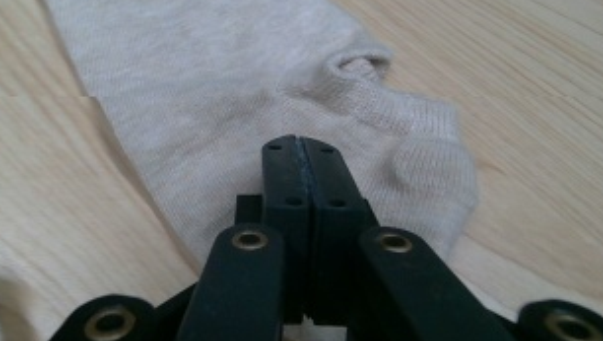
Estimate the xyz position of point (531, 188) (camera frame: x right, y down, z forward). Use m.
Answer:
(0.066, 0.005, 0.131)

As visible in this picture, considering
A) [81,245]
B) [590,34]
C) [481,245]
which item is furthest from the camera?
[590,34]

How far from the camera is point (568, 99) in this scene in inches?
5.90

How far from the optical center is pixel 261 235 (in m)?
0.07

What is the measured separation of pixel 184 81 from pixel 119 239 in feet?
0.14

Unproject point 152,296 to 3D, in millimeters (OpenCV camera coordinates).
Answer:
(-35, 29, 98)

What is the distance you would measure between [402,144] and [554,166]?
2.28 inches

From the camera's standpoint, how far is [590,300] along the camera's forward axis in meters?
0.12

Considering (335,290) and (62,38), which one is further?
(62,38)

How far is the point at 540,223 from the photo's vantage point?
126 mm

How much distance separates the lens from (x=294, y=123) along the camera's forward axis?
109 millimetres

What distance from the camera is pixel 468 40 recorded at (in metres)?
0.15

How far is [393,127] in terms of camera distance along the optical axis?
0.369 feet

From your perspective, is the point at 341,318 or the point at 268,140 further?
the point at 268,140

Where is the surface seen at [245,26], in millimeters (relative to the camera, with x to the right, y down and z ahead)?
(-17, -43, 126)

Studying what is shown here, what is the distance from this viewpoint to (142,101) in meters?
0.10

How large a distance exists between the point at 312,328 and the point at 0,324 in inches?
2.69

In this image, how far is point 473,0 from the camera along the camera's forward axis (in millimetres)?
163

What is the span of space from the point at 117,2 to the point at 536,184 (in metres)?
0.14

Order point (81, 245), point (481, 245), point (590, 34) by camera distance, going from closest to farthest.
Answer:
1. point (81, 245)
2. point (481, 245)
3. point (590, 34)

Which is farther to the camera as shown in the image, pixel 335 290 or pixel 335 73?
pixel 335 73

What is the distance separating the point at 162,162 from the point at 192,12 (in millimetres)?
54

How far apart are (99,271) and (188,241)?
0.03 meters
